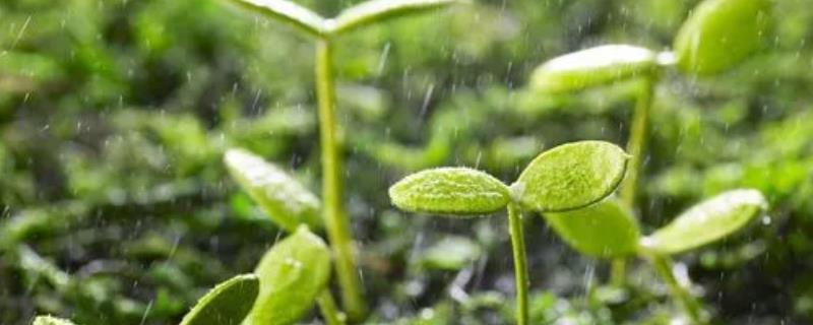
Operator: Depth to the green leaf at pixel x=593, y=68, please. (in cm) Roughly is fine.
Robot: 40
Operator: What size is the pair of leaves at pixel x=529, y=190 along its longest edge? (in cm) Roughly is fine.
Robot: 4
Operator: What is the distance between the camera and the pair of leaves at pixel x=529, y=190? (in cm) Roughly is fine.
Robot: 33
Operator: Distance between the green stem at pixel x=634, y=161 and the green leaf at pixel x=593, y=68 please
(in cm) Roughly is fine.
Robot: 4
